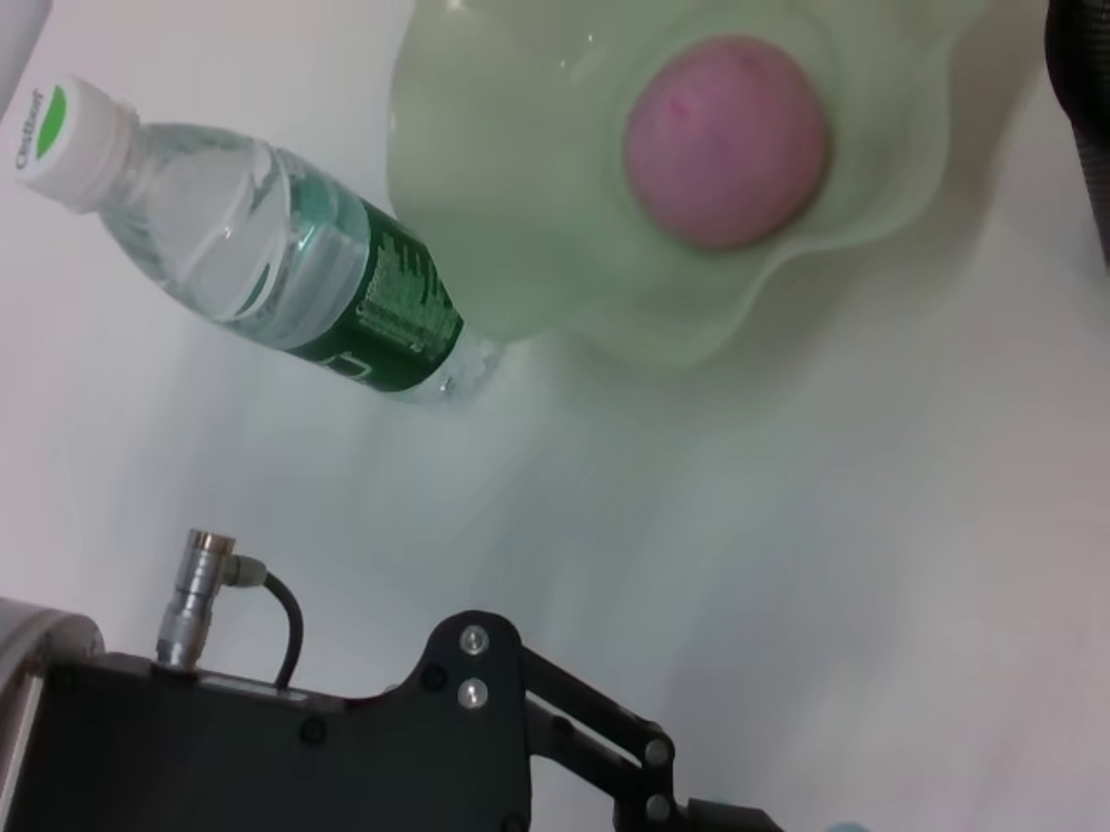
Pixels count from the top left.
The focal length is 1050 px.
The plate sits 37 cm from the camera.
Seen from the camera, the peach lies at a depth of 32 cm.
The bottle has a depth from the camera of 32 cm.
